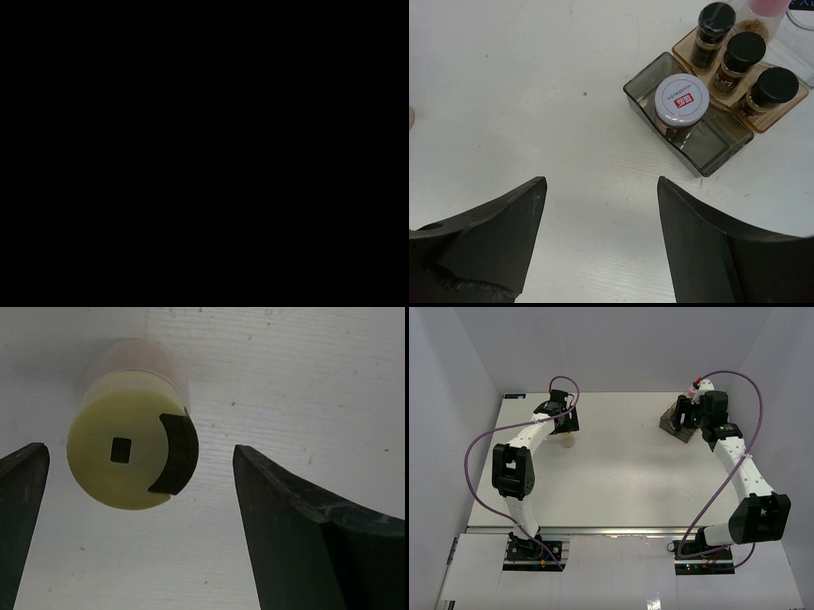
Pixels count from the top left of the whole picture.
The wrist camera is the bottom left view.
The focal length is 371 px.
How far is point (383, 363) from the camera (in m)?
0.236
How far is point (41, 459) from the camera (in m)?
0.144
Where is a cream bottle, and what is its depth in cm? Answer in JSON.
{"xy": [124, 455], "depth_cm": 13.1}
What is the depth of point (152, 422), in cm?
12.8
